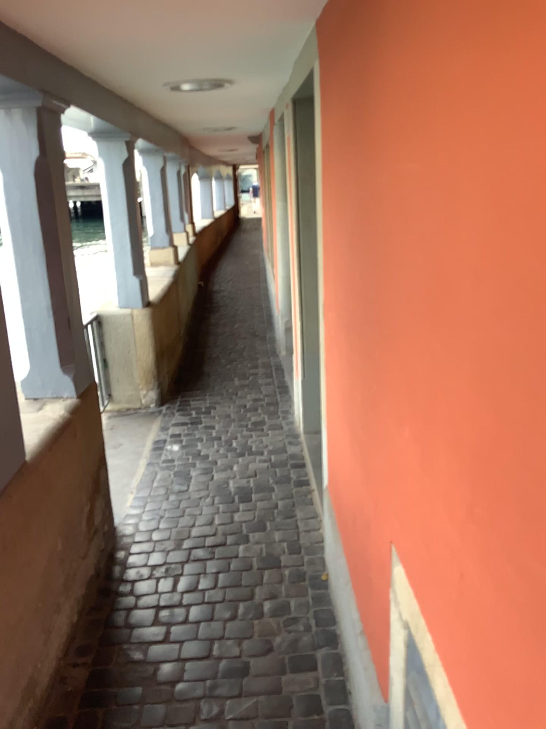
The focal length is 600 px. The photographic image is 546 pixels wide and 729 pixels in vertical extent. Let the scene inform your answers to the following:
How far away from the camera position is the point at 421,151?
2.94 feet

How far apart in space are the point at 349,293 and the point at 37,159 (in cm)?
138

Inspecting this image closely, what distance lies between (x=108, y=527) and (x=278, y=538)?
824 mm

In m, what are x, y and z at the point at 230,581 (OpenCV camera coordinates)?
(-0.17, 0.92, 2.44)

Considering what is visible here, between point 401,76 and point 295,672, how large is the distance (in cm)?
180

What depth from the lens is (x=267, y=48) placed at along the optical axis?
7.27 feet

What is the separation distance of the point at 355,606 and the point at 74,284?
5.54ft

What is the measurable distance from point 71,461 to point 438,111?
6.42 ft

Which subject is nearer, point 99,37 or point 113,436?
point 99,37

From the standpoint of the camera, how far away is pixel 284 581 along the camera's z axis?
95.7 inches

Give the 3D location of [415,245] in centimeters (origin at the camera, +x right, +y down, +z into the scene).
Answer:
(23, -18, 96)

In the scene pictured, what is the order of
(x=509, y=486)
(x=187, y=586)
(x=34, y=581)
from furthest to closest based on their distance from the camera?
1. (x=187, y=586)
2. (x=34, y=581)
3. (x=509, y=486)

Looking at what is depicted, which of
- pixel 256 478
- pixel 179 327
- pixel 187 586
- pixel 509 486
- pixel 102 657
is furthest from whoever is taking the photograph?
pixel 179 327

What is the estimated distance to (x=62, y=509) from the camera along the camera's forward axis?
7.15 feet

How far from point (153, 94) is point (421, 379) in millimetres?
2621

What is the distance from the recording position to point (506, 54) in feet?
1.94

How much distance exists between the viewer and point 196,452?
12.1 feet

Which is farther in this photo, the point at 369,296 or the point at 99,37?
the point at 99,37

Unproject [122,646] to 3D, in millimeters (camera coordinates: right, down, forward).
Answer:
(-530, 1027, 2117)

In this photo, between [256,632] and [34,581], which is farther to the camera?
[256,632]

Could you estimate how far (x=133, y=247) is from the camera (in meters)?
4.19

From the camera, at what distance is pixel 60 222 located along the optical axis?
93.4 inches

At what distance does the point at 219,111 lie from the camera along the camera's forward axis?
3732mm
